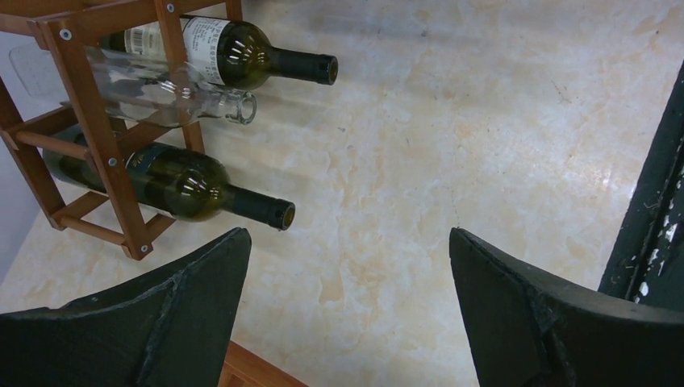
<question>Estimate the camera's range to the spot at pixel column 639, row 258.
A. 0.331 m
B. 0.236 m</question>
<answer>A</answer>
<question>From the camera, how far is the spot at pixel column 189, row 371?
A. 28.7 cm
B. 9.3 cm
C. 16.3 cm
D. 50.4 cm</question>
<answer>B</answer>
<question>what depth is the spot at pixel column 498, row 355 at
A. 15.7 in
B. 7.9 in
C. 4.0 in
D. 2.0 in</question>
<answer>C</answer>
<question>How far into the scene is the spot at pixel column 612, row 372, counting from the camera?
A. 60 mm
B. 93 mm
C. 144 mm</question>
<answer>A</answer>
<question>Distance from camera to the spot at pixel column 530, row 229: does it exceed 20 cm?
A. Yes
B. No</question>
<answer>A</answer>
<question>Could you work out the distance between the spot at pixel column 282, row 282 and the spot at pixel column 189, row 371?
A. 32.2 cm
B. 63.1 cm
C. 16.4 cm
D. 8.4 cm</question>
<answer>A</answer>
